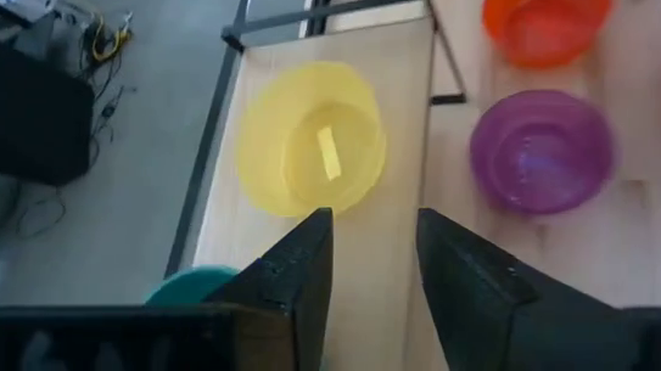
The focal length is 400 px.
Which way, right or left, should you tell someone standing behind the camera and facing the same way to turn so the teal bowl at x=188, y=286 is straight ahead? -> left
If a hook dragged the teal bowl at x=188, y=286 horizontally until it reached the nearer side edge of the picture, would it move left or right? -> left
